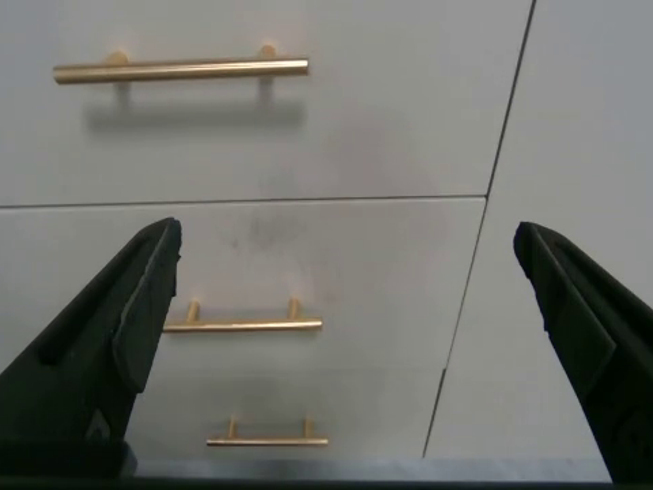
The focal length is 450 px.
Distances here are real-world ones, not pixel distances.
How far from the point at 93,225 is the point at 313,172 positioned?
18.4 centimetres

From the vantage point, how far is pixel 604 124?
0.313 meters

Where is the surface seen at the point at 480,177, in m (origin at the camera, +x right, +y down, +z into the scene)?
(0.117, -0.051, 0.339)

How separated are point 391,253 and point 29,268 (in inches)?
12.63

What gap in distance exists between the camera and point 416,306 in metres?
0.440

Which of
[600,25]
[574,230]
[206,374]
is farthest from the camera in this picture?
[206,374]

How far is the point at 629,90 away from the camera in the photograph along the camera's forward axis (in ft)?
0.973

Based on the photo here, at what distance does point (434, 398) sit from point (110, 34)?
51.7 centimetres

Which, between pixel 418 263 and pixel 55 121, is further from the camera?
pixel 418 263

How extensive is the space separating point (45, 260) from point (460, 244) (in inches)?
14.22

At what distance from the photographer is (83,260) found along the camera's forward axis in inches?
15.00

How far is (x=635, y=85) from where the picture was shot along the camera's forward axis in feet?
0.967

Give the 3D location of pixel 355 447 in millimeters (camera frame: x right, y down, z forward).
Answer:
(43, 301, 661)

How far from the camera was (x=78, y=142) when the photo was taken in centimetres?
30.3

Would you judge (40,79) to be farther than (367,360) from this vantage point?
No

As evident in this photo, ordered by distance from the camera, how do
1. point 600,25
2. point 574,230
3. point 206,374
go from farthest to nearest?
point 206,374, point 574,230, point 600,25

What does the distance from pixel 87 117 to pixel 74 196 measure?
74mm

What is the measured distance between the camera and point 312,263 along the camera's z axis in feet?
1.293

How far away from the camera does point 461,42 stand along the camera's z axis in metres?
0.270

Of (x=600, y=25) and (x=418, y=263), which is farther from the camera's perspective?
(x=418, y=263)

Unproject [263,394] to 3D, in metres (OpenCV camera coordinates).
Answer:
(-0.078, 0.184, 0.546)

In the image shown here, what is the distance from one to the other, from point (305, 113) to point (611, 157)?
0.231m

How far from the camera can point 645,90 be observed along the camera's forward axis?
0.297 meters
